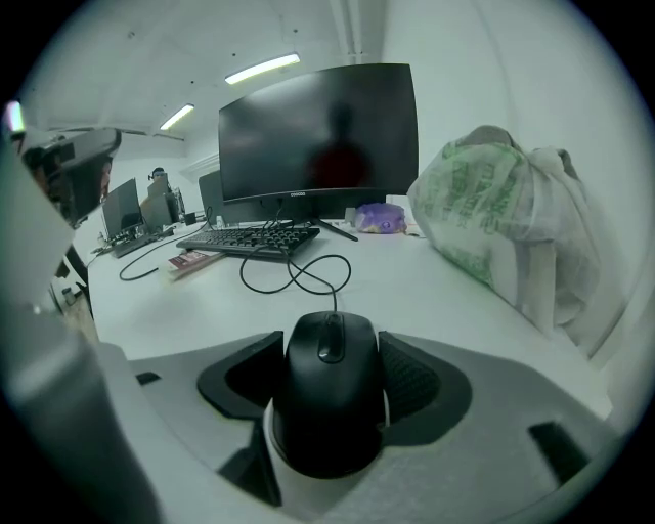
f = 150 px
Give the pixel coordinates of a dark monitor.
column 319, row 132
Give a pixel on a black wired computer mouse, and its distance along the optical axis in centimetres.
column 331, row 398, 6.9 centimetres
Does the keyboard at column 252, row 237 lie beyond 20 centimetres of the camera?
Yes
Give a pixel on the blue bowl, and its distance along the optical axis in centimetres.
I can't find the blue bowl in this picture.
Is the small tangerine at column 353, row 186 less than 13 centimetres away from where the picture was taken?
The camera can't see the small tangerine from here.
